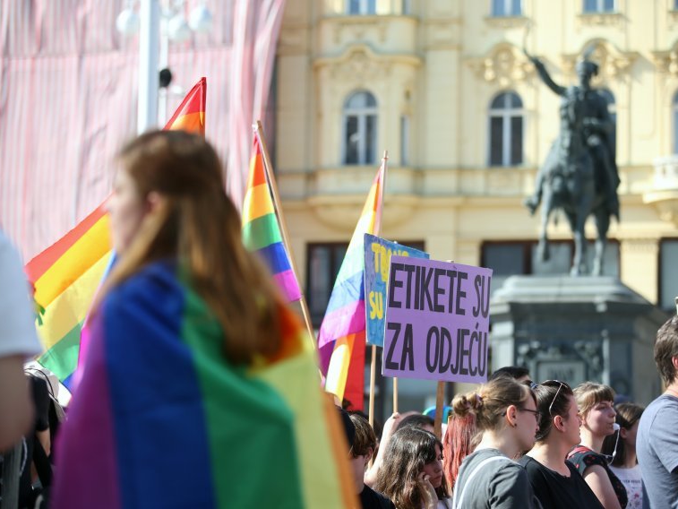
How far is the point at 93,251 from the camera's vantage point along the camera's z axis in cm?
1080

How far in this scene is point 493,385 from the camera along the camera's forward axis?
7.27 metres

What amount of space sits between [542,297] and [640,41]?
21.7m

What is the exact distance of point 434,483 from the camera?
846cm

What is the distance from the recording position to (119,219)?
3.76 m

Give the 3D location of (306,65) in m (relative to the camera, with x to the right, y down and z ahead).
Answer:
(-0.70, -4.08, 45.74)

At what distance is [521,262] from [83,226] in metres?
33.7

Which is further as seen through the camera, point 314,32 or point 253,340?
point 314,32

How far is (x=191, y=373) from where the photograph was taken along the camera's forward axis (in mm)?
3558

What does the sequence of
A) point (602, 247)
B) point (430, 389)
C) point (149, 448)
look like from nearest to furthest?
point (149, 448), point (602, 247), point (430, 389)

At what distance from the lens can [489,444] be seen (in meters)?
7.10

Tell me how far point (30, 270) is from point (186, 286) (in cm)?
722

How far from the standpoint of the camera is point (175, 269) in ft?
11.9

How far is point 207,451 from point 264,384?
17 centimetres

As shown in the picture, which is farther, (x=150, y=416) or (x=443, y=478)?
(x=443, y=478)

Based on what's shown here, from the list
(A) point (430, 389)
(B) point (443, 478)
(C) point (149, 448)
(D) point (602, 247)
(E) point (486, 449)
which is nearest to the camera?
(C) point (149, 448)

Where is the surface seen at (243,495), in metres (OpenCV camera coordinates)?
(-0.16, 0.41, 3.57)

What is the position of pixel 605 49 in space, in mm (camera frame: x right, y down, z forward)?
(5536, -4245, 43831)

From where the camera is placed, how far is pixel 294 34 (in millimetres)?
45825

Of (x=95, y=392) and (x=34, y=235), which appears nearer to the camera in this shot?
(x=95, y=392)

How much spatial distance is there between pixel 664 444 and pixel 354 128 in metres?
38.2

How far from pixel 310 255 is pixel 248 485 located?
4211 cm

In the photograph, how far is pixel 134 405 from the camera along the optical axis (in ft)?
11.5
